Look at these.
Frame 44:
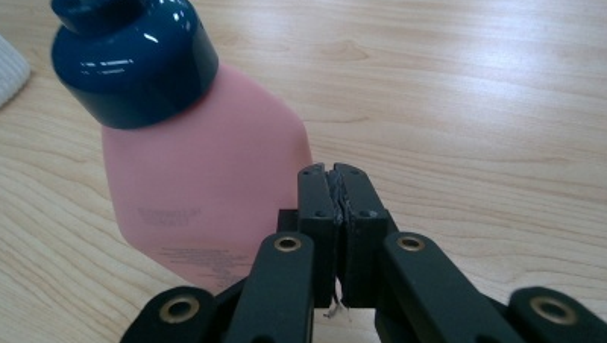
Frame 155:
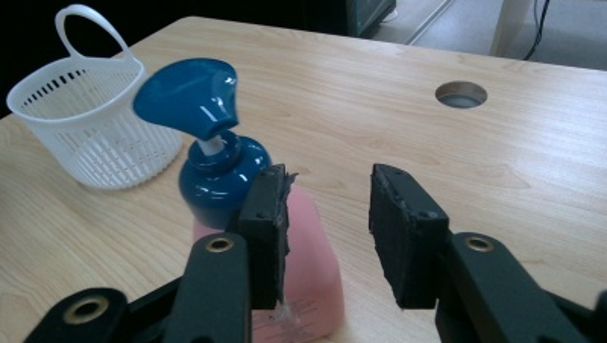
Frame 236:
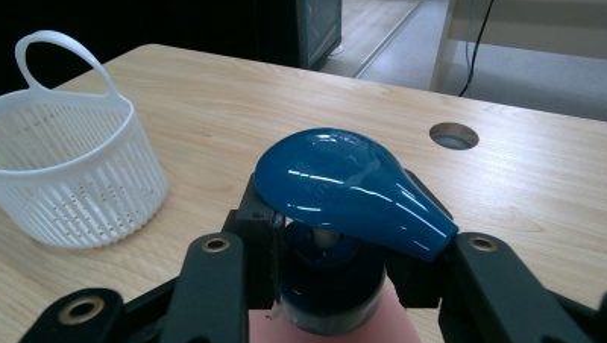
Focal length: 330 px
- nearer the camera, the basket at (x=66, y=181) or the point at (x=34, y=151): the basket at (x=66, y=181)
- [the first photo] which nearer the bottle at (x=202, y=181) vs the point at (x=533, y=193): the bottle at (x=202, y=181)
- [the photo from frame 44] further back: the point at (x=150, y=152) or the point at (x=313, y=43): the point at (x=313, y=43)
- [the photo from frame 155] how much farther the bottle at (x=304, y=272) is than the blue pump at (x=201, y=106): 5.4cm
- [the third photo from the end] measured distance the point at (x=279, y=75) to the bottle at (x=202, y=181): 17.5cm
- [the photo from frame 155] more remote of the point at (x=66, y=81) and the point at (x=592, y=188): the point at (x=66, y=81)
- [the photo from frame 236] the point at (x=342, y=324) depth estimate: 9.4cm
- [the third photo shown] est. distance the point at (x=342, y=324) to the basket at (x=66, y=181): 19.9cm
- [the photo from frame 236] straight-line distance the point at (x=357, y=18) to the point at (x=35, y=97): 257.3cm
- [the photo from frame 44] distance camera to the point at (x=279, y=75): 25.9cm
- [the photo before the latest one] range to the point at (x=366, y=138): 31.4cm
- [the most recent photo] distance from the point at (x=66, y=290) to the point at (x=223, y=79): 32.9cm
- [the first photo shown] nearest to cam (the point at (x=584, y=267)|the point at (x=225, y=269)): the point at (x=225, y=269)
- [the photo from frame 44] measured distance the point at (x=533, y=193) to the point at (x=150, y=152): 18.2cm
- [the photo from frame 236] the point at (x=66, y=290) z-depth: 23.7cm
